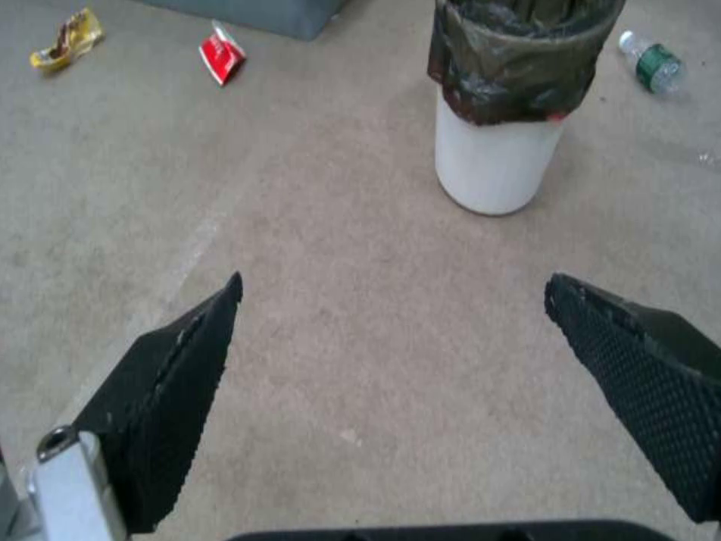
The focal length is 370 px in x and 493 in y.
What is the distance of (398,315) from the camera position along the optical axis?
1.906 ft

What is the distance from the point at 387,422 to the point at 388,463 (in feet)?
0.134

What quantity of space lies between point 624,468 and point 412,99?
2.184ft

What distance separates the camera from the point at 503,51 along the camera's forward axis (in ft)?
1.586

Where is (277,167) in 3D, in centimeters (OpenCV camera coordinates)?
(-17.1, -15.9, 76.9)

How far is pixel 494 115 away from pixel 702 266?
0.405 m

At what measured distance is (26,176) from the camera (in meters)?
0.802

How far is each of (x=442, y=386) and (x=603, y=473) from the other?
20.9 cm

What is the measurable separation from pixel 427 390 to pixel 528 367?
14.9 centimetres

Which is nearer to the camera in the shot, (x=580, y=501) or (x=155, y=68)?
(x=580, y=501)

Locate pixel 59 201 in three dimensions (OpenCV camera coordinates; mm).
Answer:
(-616, -107, 756)

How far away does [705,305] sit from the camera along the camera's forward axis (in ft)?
1.860

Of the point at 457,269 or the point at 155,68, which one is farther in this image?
the point at 155,68

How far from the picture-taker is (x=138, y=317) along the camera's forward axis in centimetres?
60.4

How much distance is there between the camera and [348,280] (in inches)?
24.38

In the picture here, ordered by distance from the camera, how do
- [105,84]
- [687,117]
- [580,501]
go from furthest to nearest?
[105,84] → [687,117] → [580,501]

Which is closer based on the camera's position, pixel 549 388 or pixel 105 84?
pixel 549 388

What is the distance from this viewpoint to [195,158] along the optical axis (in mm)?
798

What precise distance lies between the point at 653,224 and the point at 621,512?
0.406m

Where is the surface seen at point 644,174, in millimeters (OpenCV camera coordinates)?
(548, -139, 715)

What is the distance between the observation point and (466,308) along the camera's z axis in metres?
0.584

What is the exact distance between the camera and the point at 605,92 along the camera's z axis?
85.4 cm

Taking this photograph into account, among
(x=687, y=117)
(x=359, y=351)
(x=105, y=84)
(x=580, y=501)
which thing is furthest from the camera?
(x=105, y=84)
